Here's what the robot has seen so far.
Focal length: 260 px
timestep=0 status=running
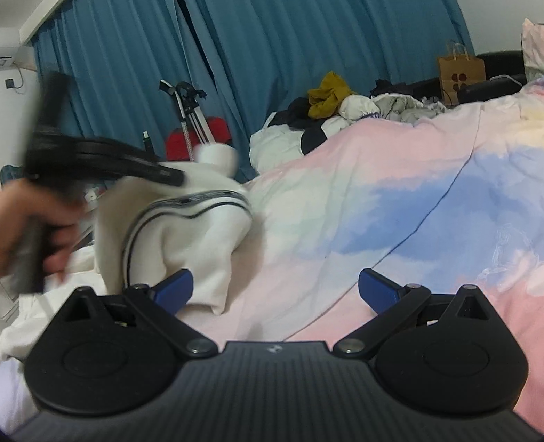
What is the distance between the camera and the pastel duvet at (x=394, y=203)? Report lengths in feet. 1.1 feet
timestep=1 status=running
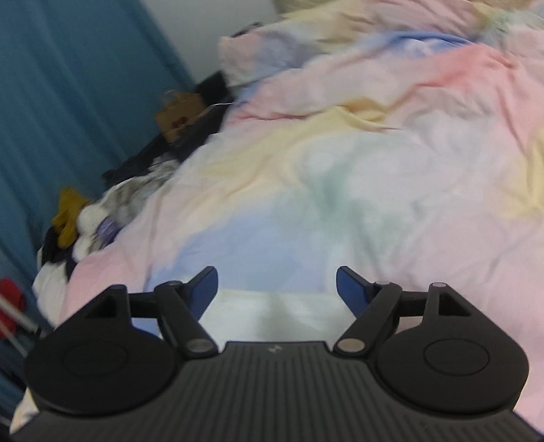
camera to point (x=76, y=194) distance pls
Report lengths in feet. 3.6 feet
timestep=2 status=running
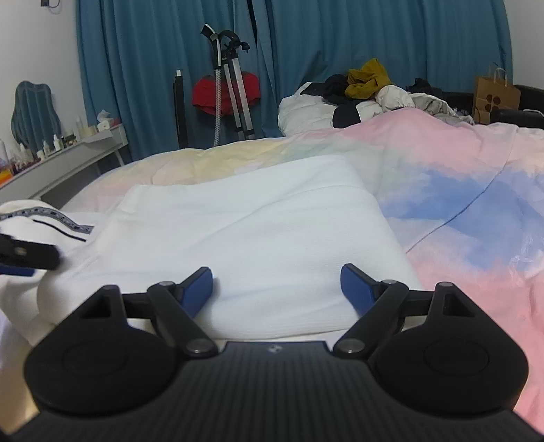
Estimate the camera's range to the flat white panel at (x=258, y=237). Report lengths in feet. 0.6 feet
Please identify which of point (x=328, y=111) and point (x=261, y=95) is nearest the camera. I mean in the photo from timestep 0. point (x=328, y=111)
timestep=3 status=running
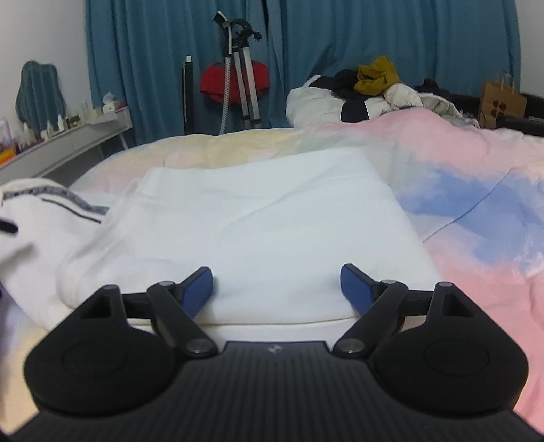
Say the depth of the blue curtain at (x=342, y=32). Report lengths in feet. 4.0 feet
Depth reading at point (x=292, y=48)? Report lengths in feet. 4.3 feet
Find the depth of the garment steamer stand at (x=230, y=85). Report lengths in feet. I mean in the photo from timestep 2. 4.4 feet
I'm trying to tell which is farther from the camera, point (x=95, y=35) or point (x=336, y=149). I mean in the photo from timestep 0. point (x=95, y=35)
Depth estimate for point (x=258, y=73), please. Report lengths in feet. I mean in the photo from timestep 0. 4.6 feet
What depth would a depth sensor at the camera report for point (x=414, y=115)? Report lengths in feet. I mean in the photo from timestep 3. 1.6 feet
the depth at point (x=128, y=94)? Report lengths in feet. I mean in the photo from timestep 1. 4.7 feet
